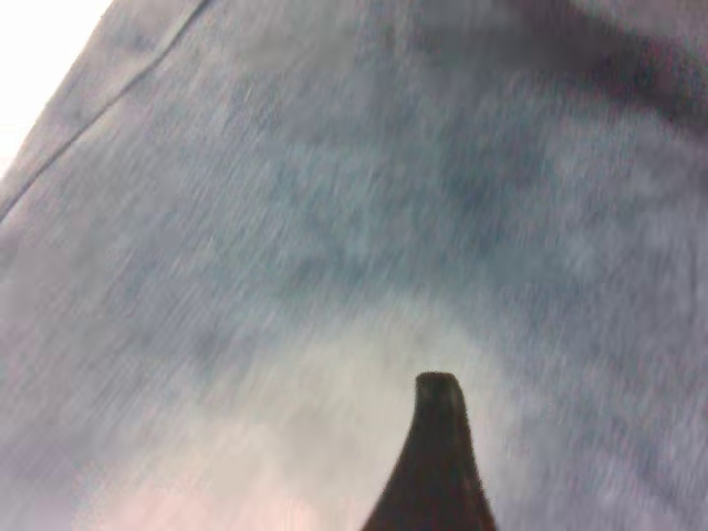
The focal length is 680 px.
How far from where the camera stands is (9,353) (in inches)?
7.89

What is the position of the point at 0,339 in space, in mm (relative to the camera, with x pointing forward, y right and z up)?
(200, -105, -19)

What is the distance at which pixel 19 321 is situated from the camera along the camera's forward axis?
199mm

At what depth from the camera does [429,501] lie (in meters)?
0.09

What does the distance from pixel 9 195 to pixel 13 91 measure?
0.03m

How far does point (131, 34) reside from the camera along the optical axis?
188 millimetres

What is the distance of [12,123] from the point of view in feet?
0.63

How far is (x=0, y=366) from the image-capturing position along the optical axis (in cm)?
20.1

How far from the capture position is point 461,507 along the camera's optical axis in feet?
0.27

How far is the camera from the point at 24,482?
207 mm

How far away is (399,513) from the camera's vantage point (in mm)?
81

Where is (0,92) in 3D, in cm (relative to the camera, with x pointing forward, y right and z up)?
(19.1, -10.0, 5.0)

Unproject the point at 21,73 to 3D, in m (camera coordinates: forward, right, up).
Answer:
(0.190, -0.094, 0.056)
